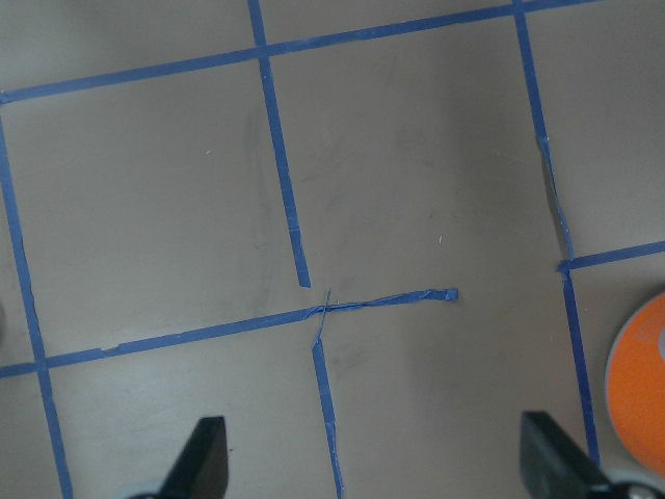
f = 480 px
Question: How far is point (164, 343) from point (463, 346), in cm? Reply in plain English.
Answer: Between point (164, 343) and point (463, 346), the distance is 27.3 cm.

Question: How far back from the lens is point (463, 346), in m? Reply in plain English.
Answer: Point (463, 346) is at a depth of 0.447 m.

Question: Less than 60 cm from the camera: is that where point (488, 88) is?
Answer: Yes

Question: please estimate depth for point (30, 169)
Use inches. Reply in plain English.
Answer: Point (30, 169) sits 16.8 in from the camera.

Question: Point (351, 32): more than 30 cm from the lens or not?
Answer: Yes

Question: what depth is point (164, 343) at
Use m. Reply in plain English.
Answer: In camera coordinates, point (164, 343) has a depth of 0.437 m.

